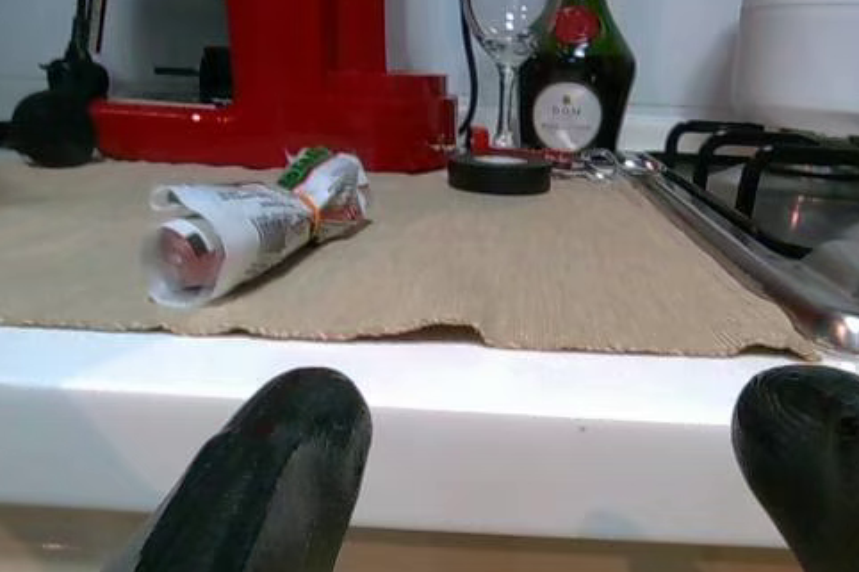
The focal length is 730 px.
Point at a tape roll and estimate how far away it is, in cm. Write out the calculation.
Location: (476, 173)
Edges: (447, 172), (549, 177)
Size in pixels = sqrt((549 - 447)^2 + (177 - 172)^2) = 102 px
True size: about 6.8 cm
Distance = focal length * true size / size in pixels = 730 * 6.8 / 102 = 48.7 cm
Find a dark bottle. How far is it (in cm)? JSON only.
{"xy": [576, 81], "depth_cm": 58.7}
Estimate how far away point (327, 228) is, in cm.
31.1
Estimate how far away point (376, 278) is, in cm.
26.9
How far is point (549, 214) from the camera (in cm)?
41.2
